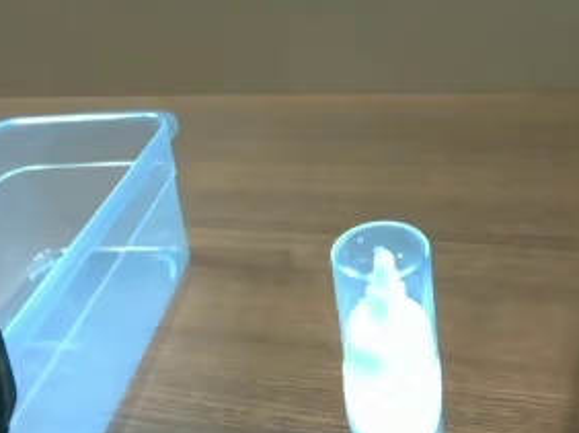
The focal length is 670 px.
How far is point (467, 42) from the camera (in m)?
0.59
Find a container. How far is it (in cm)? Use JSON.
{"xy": [48, 206], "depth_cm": 42.9}
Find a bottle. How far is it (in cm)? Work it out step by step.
Location: (380, 251)
Opposite edges: (343, 361), (439, 353)
Apparent size = √((439 - 343)² + (361 - 353)²) = 96 px
Physical size ≈ 2.9 cm
Distance from the camera = focal length · physical size / apparent size = 670 · 2.9 / 96 = 20.2 cm
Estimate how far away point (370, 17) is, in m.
0.60
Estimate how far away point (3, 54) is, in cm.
71.6
